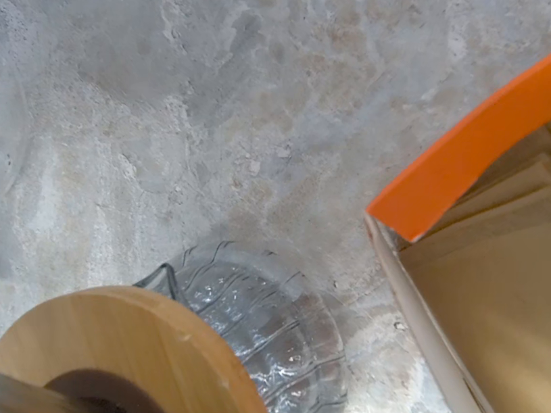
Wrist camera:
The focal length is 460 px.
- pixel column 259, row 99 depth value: 225 millimeters
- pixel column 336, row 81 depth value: 213 millimeters
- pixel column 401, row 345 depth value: 203 millimeters
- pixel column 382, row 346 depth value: 206 millimeters
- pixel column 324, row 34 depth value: 214 millimeters
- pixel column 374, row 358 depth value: 207 millimeters
